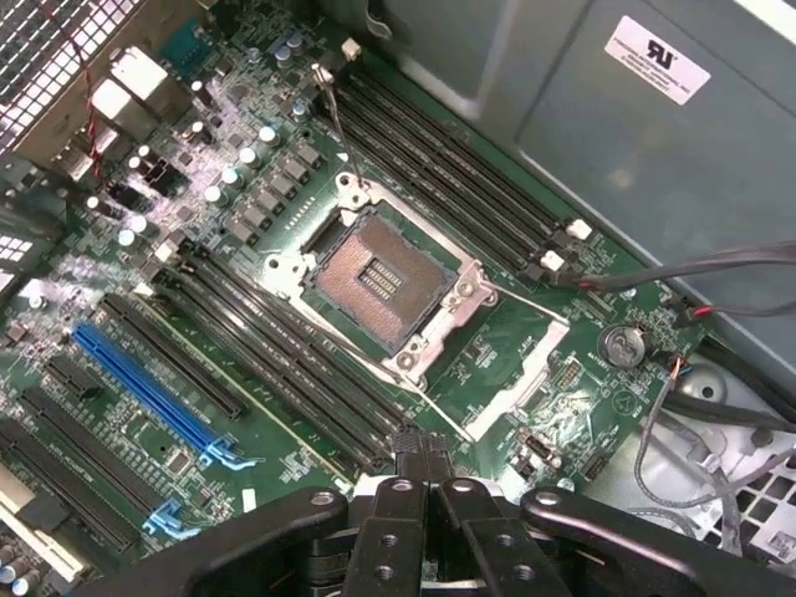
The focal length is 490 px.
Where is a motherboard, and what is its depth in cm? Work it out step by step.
Location: (296, 279)
Edges: (128, 561), (468, 127)
Apparent size = √((468 − 128)² + (561 − 127)²) = 551 px
Real size ≈ 27.7 cm
Distance from the camera = focal length × real size / apparent size = 490 × 27.7 / 551 = 24.6 cm
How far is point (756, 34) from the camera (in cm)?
11.7
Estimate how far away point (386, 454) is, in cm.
23.6
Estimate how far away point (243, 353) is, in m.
0.246
